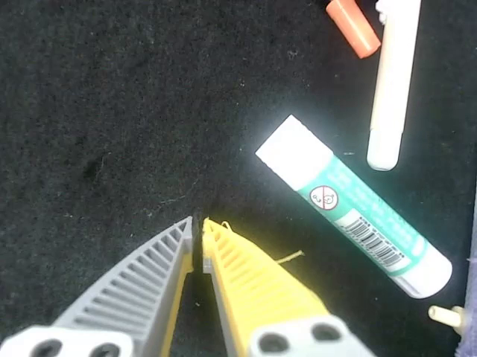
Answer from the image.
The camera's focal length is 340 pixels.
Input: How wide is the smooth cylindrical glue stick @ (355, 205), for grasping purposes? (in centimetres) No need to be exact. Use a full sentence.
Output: The estimated width of the smooth cylindrical glue stick @ (355, 205) is 2 cm.
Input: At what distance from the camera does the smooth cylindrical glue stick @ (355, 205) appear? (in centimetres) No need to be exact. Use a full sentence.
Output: Along the camera's viewing axis, the smooth cylindrical glue stick @ (355, 205) is 12 cm out.
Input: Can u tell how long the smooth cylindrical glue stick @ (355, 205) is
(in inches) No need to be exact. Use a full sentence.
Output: Taking its longest dimension, the smooth cylindrical glue stick @ (355, 205) measures about 3 in.
